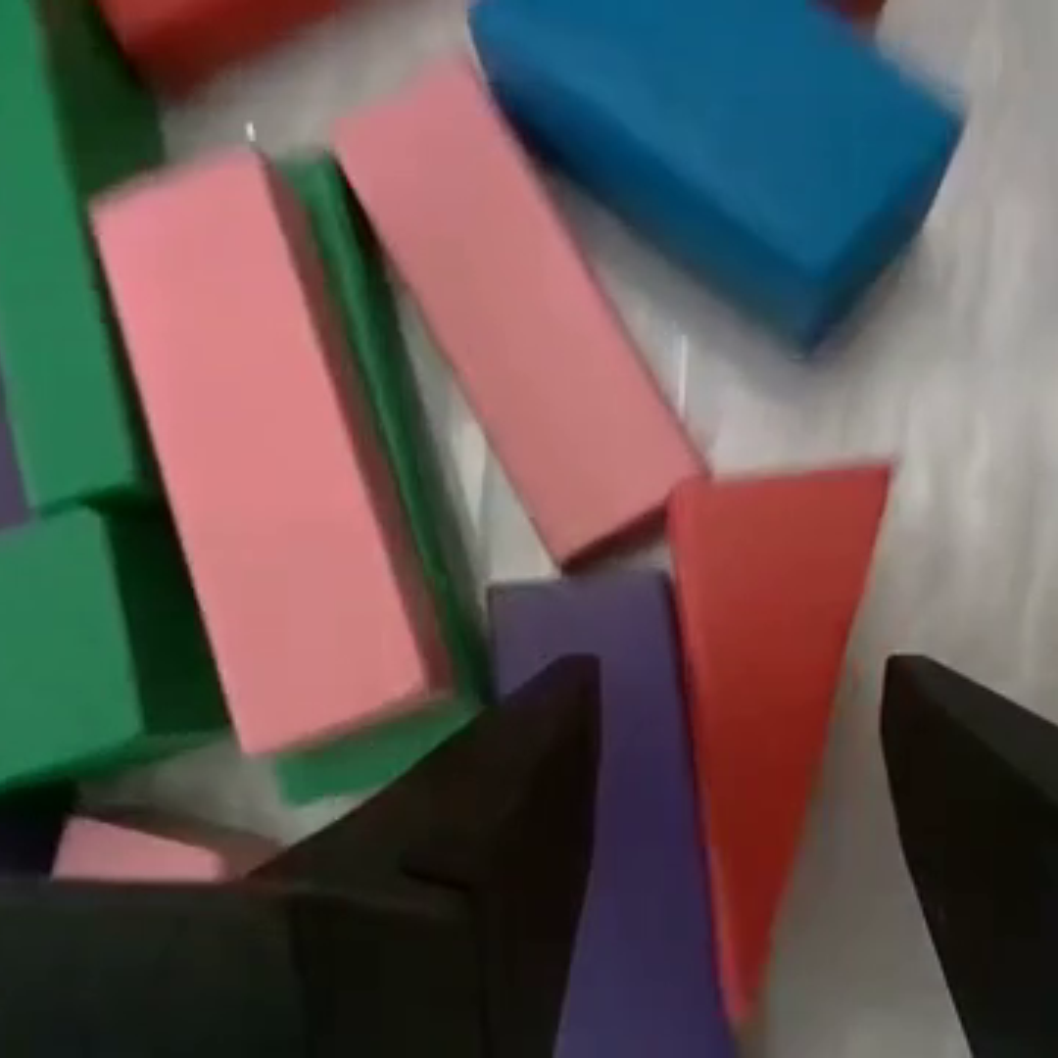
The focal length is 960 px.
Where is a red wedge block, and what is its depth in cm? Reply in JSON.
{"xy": [771, 533], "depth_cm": 10.9}
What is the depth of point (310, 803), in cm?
12.5
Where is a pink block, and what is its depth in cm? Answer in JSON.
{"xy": [568, 401], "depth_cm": 12.9}
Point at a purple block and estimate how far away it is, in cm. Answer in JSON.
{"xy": [648, 988], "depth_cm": 11.8}
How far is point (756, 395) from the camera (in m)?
0.14
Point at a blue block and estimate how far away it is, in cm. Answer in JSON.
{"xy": [724, 113], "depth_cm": 11.9}
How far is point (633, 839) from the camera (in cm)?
12.0
